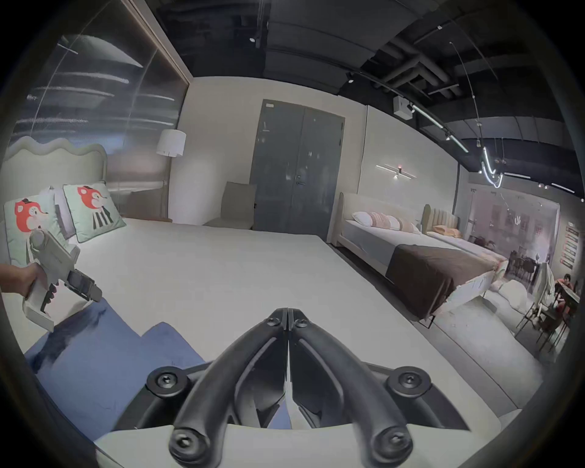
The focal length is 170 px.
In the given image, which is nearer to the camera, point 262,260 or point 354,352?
point 354,352

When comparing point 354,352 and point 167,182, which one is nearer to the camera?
point 354,352

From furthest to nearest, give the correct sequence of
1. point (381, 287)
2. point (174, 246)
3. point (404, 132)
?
point (404, 132), point (381, 287), point (174, 246)

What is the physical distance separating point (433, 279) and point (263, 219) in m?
2.442

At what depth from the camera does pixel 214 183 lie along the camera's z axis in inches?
96.51

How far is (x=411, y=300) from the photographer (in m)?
1.210

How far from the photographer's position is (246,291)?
19.63 inches

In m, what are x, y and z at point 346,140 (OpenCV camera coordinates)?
(0.963, -1.671, 2.689)

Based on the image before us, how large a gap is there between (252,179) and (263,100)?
137.7 centimetres

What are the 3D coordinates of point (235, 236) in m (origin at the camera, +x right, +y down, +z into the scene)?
(-0.346, 0.011, 1.011)

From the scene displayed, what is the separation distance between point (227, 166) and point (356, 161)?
2206 millimetres

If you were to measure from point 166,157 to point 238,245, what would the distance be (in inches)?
93.66

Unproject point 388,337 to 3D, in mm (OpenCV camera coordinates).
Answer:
(253, 269, 360)

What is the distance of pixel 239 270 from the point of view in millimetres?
620

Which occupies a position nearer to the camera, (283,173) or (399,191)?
(283,173)

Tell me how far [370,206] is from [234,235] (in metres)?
2.560

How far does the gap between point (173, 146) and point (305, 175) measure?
2.008m

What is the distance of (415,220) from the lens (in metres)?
3.169

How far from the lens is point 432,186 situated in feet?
10.766

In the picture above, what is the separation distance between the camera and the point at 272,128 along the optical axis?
2.420 metres

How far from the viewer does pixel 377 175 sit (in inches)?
115.20

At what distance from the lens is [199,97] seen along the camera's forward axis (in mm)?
2005

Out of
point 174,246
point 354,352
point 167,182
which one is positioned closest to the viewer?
point 354,352
